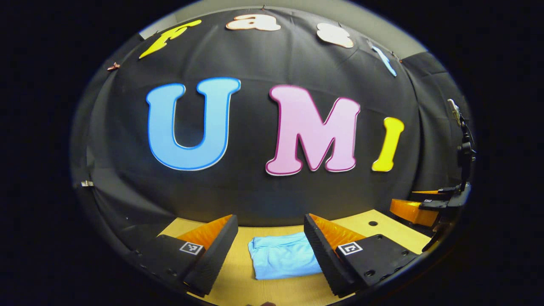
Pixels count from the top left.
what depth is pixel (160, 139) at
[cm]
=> 32.0 cm
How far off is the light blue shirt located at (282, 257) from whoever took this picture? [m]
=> 0.334 m
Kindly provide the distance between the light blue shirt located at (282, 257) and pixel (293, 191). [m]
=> 0.270 m
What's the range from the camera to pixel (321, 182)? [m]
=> 0.453 m
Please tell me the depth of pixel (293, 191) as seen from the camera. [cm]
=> 44.6 cm
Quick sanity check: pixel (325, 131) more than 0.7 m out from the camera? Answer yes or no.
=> No
